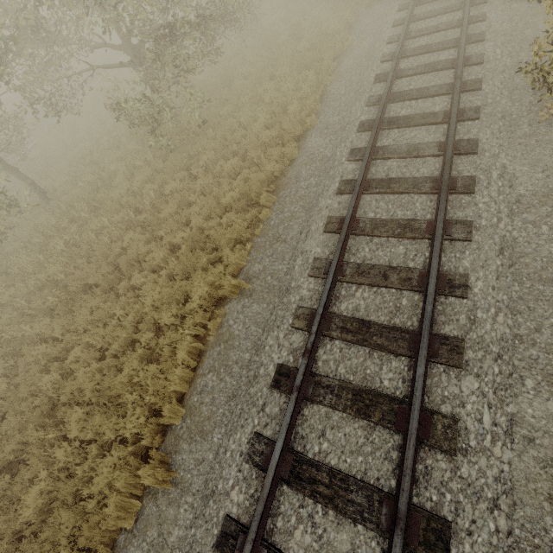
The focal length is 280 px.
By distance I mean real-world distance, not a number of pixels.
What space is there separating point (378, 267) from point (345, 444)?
9.01 feet

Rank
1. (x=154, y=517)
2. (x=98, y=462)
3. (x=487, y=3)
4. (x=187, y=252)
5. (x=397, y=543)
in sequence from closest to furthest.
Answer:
(x=397, y=543), (x=154, y=517), (x=98, y=462), (x=187, y=252), (x=487, y=3)

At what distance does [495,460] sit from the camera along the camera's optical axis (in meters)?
3.16

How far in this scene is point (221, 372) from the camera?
4.98 meters

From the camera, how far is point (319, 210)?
5.99 m

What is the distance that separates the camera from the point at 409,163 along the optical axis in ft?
18.9

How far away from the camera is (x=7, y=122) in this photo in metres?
12.5

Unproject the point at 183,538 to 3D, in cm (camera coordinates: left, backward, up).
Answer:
(131, -388, -368)

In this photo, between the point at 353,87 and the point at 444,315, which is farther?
the point at 353,87

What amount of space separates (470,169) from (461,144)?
68 cm

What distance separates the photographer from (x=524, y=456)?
3154 millimetres

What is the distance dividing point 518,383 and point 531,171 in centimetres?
378

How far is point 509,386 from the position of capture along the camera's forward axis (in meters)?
3.49

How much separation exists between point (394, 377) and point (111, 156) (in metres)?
13.3

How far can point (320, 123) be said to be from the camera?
25.7ft

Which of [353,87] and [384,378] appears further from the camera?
[353,87]

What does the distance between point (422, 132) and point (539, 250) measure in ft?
11.2

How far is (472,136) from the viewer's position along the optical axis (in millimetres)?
5555

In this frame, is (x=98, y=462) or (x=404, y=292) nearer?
(x=404, y=292)

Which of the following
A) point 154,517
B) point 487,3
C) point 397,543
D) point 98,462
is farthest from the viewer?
point 487,3

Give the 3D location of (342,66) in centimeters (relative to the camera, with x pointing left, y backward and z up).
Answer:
(-218, -912, 691)

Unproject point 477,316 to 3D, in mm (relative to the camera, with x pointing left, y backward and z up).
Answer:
(-2834, -3900, -567)

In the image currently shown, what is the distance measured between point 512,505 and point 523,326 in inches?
83.7
